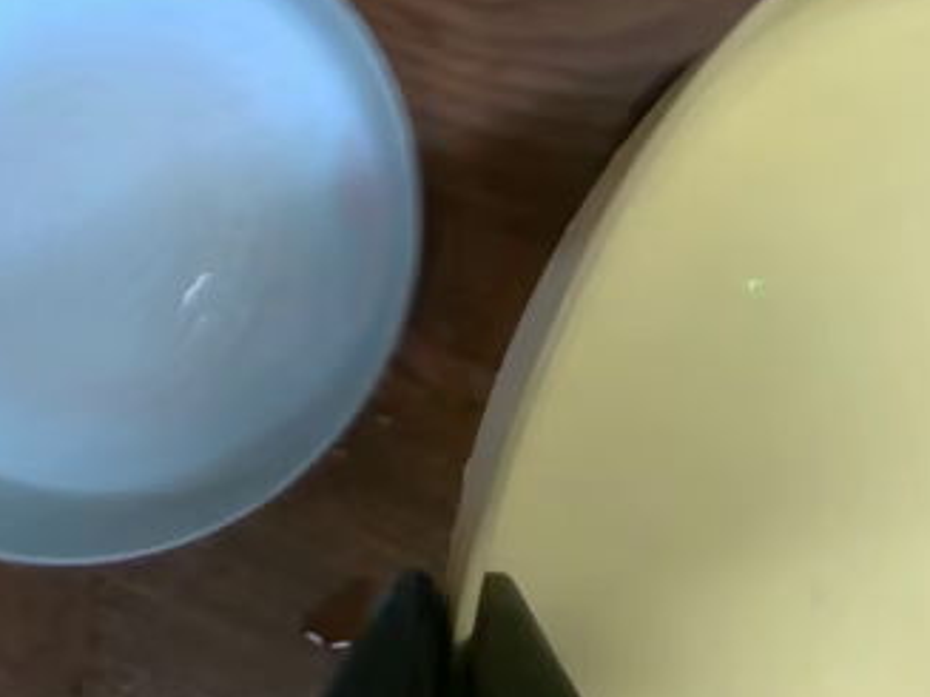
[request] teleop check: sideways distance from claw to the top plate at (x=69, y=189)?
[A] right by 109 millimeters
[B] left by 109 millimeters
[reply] [B]
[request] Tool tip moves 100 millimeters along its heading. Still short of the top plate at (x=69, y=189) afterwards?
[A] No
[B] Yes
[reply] [B]
